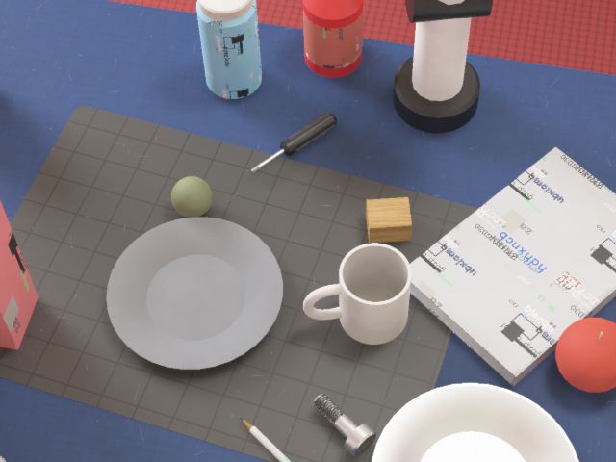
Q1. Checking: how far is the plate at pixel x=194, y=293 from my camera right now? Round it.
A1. about 1.3 metres

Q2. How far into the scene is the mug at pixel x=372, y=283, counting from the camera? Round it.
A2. about 1.3 metres

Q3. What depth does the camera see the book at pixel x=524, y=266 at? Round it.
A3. about 1.3 metres

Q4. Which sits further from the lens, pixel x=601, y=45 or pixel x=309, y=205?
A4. pixel x=601, y=45

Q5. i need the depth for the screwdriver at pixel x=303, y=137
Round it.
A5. about 1.4 metres

